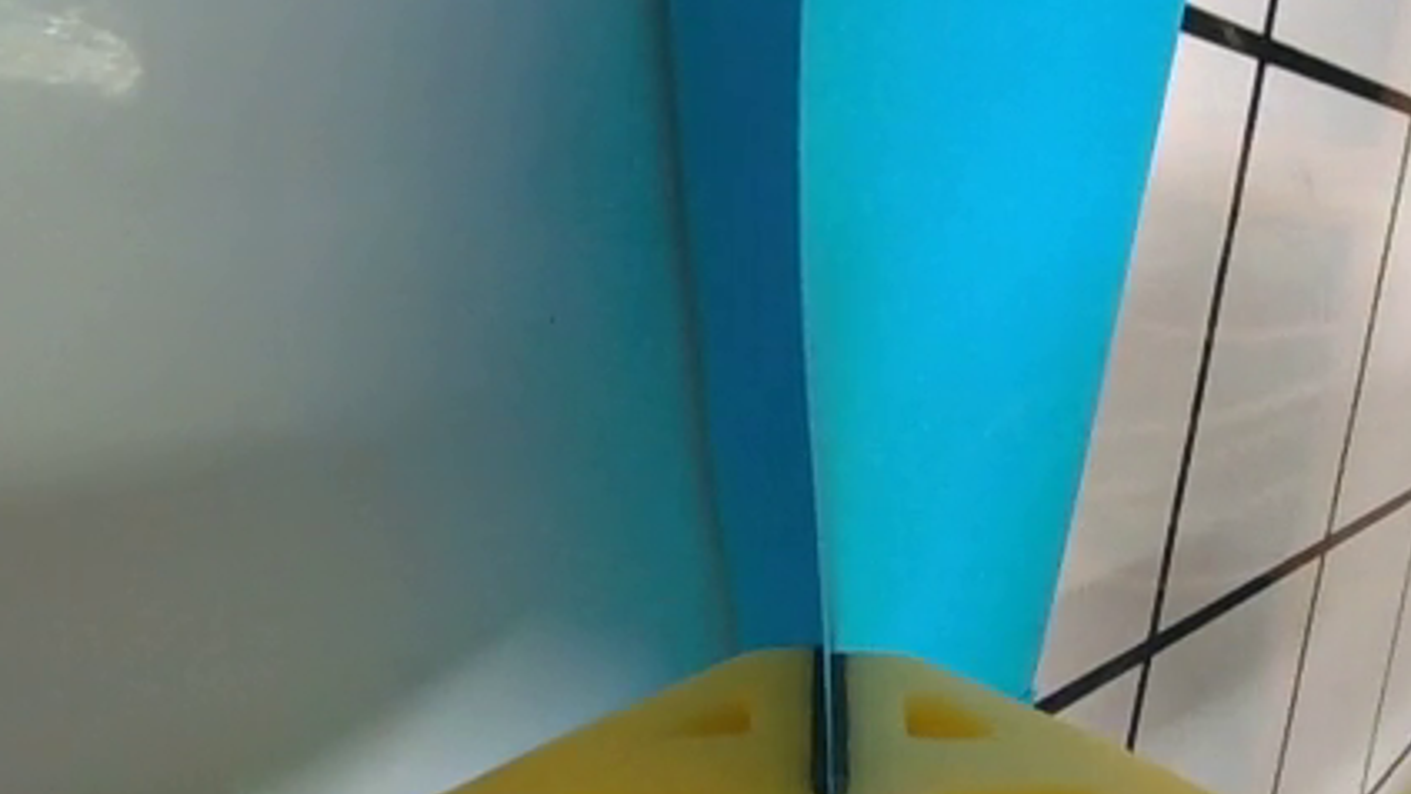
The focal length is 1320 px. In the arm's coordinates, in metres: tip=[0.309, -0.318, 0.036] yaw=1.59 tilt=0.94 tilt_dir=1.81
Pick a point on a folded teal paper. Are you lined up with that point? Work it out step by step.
Folded teal paper: at (952, 98)
Spot straight below the gripper: (571, 598)
Error right in the picture ≈ 0.049 m
Error up in the picture ≈ 0.035 m
Picture right, in the arm's axes = (cos(yaw), sin(yaw)) = (cos(1.59), sin(1.59)) = (-0.019, 1.000)
Picture up, in the arm's axes = (-sin(yaw), cos(yaw)) = (-1.000, -0.019)
Move = error right · picture right + error up · picture up = 0.049 · (-0.019, 1.000) + 0.035 · (-1.000, -0.019) = (-0.036, 0.048) m
Goal = tip + move = (0.309, -0.318) + (-0.036, 0.048) = (0.273, -0.270) m
Length of the move = √((-0.036)² + 0.048²) = 0.060 m
Lined up (within 0.02 m)? 0.060 ≥ 0.02, so no
